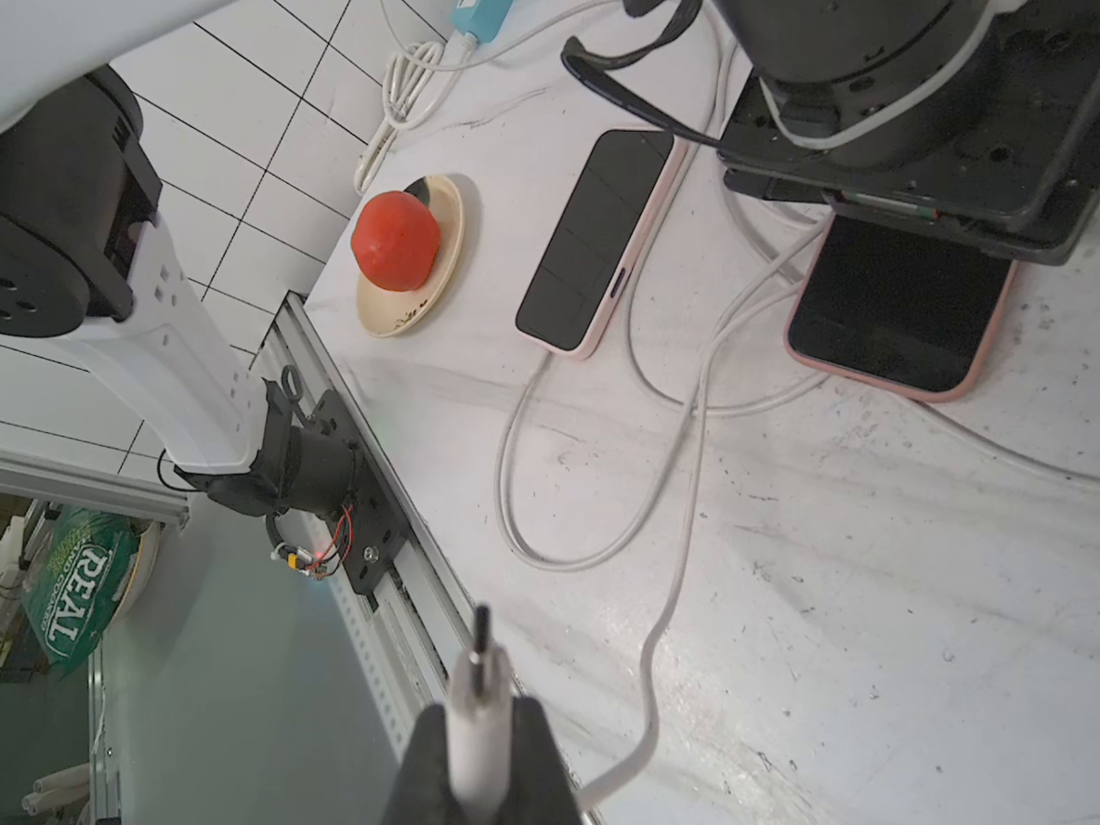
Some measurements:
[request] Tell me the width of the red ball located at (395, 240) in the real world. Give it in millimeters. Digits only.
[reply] 73
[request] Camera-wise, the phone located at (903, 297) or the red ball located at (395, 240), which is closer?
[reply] phone
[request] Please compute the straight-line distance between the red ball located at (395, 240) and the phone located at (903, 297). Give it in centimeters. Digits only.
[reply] 37.4
